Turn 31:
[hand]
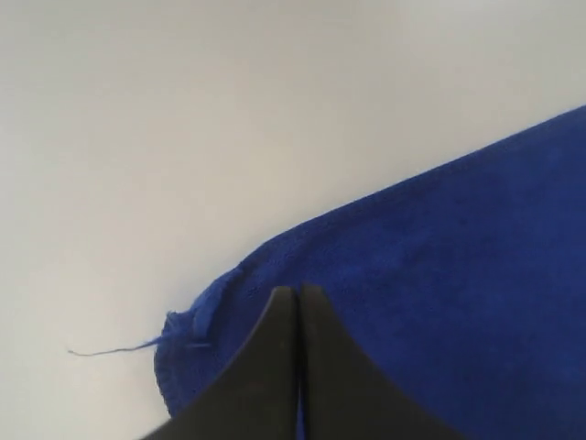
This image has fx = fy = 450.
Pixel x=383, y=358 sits 204 mm from the camera.
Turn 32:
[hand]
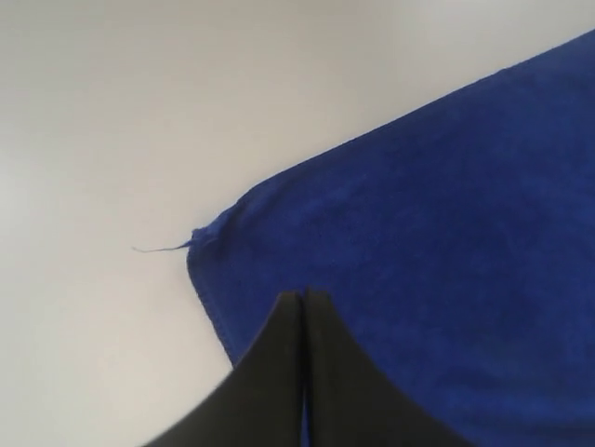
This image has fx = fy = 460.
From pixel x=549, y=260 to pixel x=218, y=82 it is 262 mm.
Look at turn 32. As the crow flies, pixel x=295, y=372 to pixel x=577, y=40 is 375 mm.
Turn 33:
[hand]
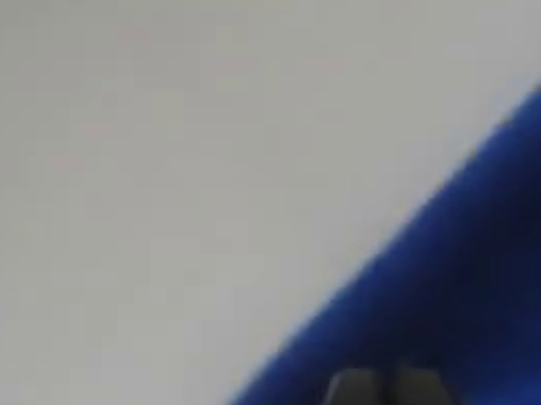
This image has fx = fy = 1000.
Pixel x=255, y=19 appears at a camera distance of 296 mm.
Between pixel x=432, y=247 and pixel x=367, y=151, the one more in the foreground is pixel x=432, y=247.
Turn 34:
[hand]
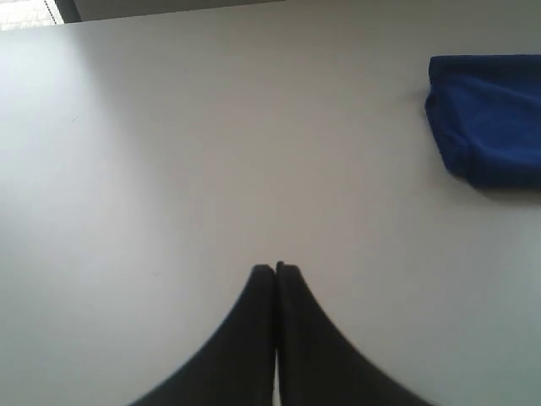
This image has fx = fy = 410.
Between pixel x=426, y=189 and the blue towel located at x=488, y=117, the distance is 100 mm.
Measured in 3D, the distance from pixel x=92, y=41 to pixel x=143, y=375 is 536 mm.
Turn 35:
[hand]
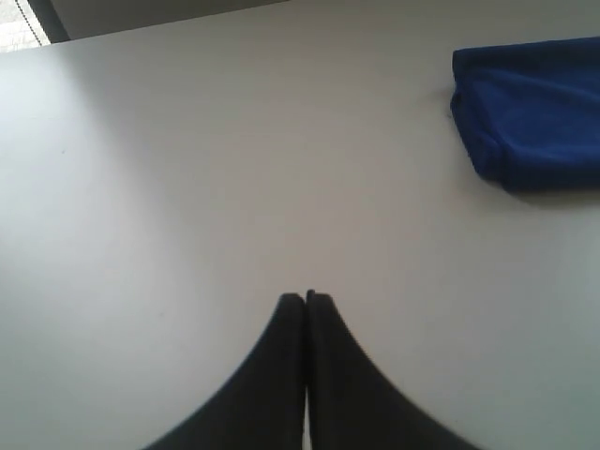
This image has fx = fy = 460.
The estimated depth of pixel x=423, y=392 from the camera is 227 mm.
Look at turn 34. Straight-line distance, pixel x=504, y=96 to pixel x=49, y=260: 403 mm.
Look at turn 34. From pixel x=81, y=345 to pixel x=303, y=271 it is 141 mm.
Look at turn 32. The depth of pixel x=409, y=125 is 330 mm.
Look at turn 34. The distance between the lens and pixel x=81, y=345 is 248 mm.
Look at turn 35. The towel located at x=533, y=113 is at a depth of 363 mm.
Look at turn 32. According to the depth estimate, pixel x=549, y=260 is 311 mm from the camera.
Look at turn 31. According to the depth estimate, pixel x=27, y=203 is 199 mm from the camera.
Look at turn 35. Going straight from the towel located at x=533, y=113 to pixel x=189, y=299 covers 293 mm.
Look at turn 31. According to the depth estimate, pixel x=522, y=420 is 209 mm from the camera.
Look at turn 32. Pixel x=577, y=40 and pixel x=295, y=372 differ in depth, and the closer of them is pixel x=295, y=372.
